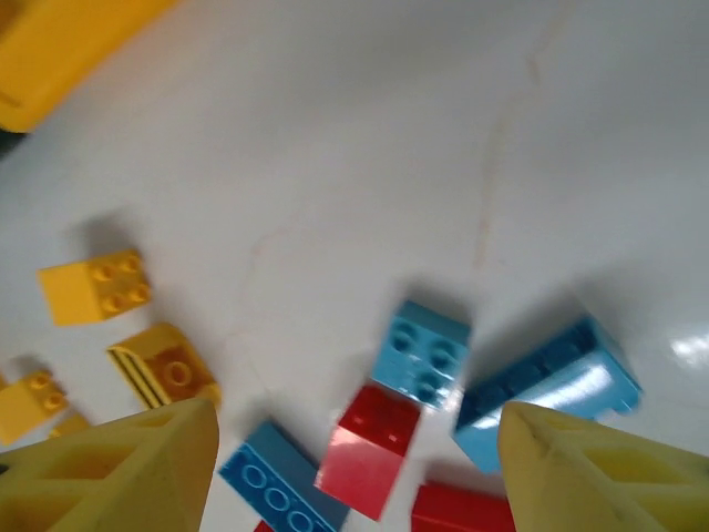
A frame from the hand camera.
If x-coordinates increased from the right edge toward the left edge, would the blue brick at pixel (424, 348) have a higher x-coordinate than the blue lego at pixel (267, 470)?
no

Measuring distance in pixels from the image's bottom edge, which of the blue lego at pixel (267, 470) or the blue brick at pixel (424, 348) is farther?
the blue brick

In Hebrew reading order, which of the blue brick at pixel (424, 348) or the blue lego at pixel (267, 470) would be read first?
the blue brick

